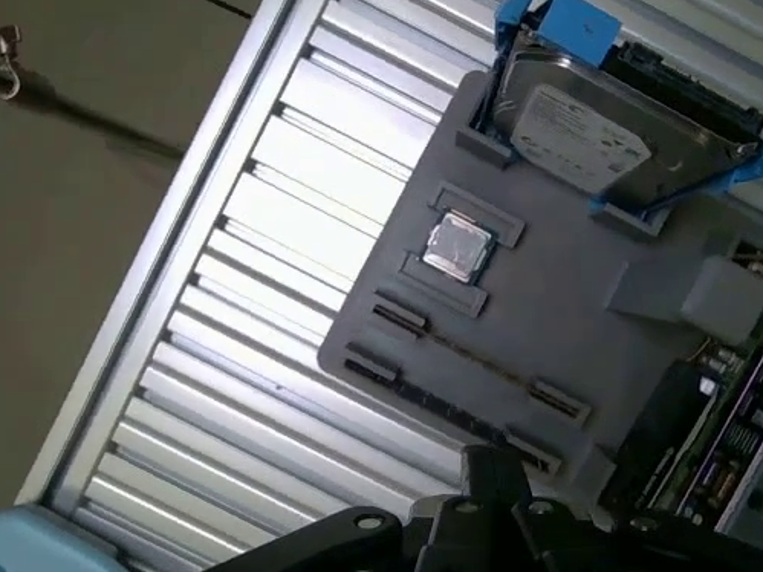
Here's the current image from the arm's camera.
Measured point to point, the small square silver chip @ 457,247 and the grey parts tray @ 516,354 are 0.074 m apart.
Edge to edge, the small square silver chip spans 0.036 m.
